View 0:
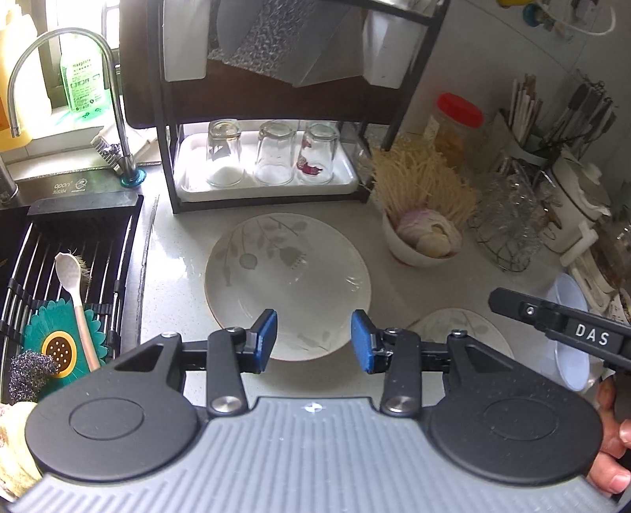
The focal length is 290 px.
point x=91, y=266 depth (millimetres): 381
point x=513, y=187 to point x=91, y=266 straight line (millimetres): 694
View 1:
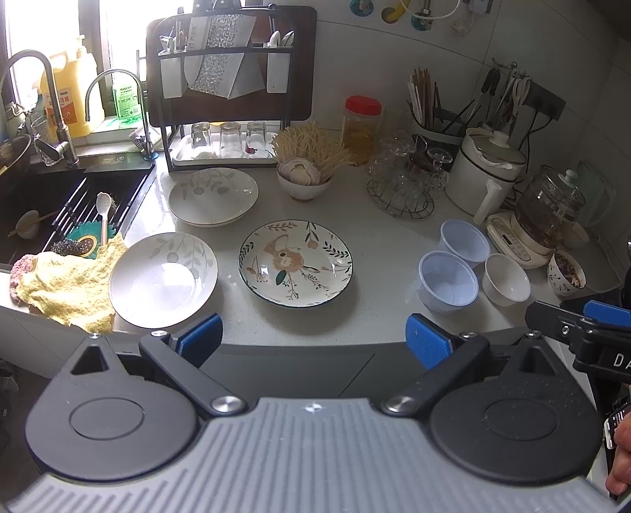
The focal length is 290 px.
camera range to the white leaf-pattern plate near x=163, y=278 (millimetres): 447
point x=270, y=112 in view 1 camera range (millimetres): 630
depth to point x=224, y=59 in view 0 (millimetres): 245
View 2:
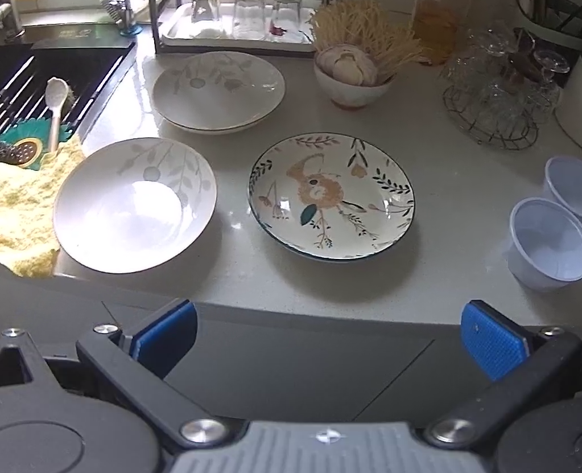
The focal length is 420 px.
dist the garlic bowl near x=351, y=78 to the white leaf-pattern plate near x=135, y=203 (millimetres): 311
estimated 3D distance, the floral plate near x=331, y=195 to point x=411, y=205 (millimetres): 92
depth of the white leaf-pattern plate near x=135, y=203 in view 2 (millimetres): 471
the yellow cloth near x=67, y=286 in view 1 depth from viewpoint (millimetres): 392
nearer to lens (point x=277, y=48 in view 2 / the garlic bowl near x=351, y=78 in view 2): garlic bowl near x=351, y=78 in view 2
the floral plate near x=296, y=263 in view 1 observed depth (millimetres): 501
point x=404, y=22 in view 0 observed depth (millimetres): 238
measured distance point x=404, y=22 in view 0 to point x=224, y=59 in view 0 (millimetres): 194
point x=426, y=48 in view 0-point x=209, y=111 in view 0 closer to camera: point x=426, y=48 in view 0
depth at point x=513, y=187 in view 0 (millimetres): 386
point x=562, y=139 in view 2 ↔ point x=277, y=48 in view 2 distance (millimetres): 511
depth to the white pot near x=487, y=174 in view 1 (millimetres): 593
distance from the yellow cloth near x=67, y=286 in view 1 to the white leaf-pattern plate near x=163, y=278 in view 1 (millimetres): 202
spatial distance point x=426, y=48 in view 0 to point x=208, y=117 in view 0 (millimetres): 296
